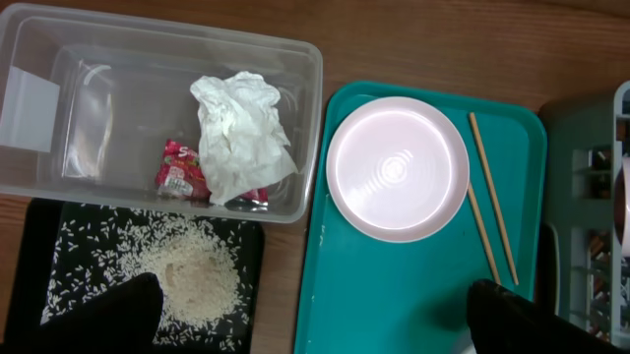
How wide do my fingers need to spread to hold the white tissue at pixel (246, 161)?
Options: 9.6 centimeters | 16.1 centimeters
9.6 centimeters
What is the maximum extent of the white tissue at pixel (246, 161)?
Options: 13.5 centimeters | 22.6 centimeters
13.5 centimeters
